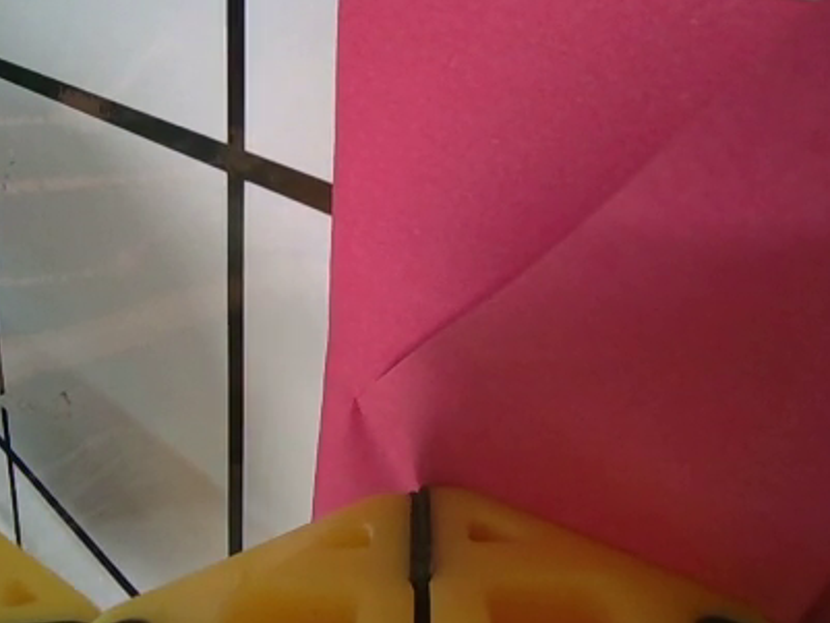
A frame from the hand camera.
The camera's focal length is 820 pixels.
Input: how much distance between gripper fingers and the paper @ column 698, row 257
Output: Around 1.9 in, I'd say.
